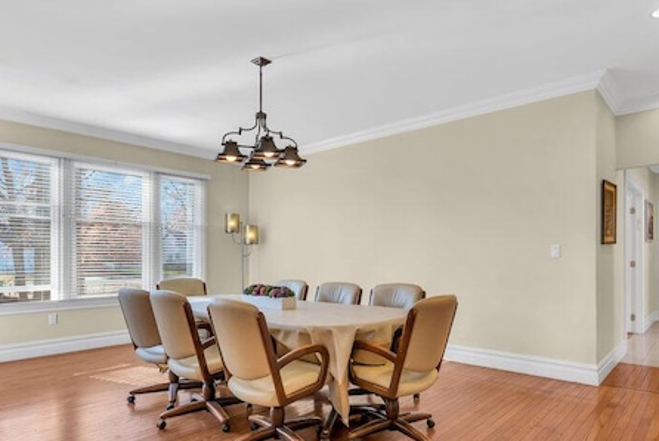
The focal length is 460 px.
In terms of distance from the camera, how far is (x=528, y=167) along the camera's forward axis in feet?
15.0

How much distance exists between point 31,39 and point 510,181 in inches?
169

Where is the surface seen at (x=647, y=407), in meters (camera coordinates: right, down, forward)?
(2.44, 1.43, 3.40)

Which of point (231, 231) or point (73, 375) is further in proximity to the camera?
point (231, 231)

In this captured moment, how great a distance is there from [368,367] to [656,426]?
2017 mm

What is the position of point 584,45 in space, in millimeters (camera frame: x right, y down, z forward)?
(1936, -1319, 3582)

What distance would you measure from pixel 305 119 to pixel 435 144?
1.52 m

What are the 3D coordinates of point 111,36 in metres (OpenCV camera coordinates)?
(-1.58, -1.32, 3.45)

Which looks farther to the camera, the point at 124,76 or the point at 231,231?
the point at 231,231

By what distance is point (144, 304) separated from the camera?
11.2 ft

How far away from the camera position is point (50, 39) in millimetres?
3506

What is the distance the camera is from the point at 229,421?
10.2 ft

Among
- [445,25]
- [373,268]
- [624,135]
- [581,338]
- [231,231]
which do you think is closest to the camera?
[445,25]

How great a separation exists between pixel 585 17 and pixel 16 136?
5.57 meters

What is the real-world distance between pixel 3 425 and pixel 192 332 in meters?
1.52

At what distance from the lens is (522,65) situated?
3947mm

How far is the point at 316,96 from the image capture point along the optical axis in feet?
15.4

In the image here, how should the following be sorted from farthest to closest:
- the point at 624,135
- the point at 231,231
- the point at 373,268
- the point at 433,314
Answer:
the point at 231,231 → the point at 373,268 → the point at 624,135 → the point at 433,314

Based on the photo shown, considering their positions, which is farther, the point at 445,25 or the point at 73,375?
the point at 73,375

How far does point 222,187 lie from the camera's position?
7.13m

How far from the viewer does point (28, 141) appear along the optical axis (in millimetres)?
5266

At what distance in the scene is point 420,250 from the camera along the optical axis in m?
5.32

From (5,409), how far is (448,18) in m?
4.30
